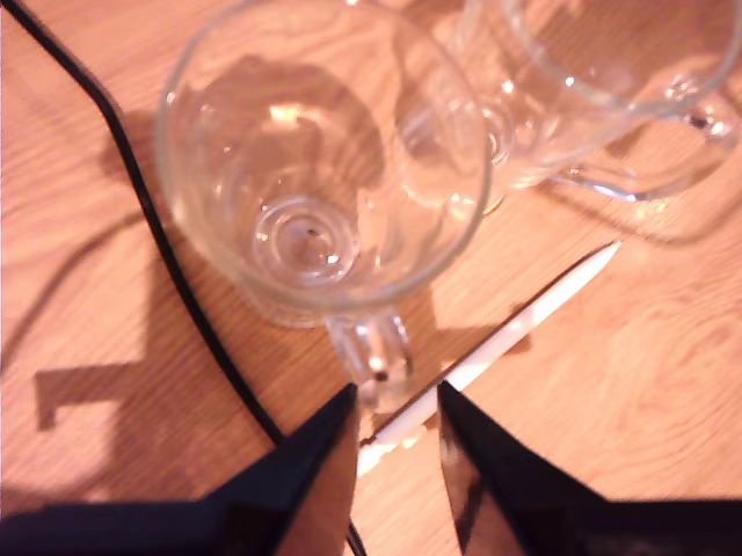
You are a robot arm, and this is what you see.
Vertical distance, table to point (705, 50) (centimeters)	0.0
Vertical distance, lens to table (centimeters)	20.6
